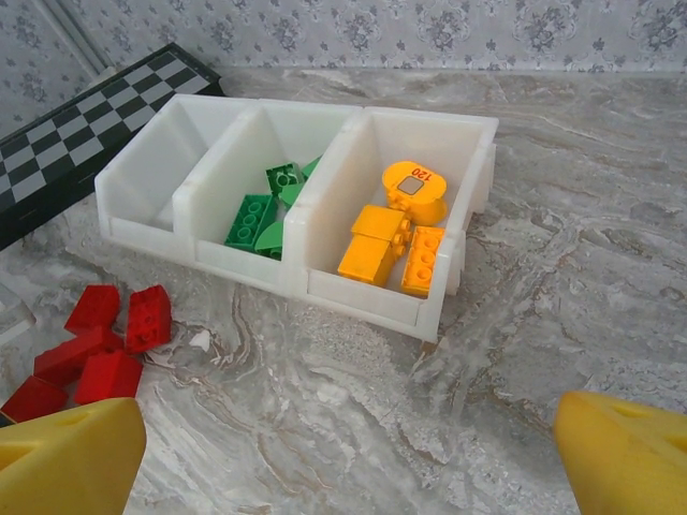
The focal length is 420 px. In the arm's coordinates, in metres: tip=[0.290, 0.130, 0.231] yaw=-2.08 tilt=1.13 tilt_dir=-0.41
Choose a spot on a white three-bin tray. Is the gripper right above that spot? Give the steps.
White three-bin tray: pixel (370, 295)
Going straight down, the gripper lands: below the picture
Offset right in the picture ≈ -0.018 m
Offset up in the picture ≈ 0.141 m
Picture right, in the arm's axes = (cos(yaw), sin(yaw)) = (cos(-2.08), sin(-2.08)) = (-0.487, -0.873)
Picture up, in the arm's axes = (-sin(yaw), cos(yaw)) = (0.873, -0.487)
Move = offset right · picture right + offset up · picture up = -0.018 · (-0.487, -0.873) + 0.141 · (0.873, -0.487) = (0.132, -0.053) m
New position = tip + move = (0.290, 0.130) + (0.132, -0.053) = (0.422, 0.077) m
Distance to move = √(0.132² + (-0.053)²) = 0.142 m
Lined up (within 0.02 m)? 0.142 ≥ 0.02, so no
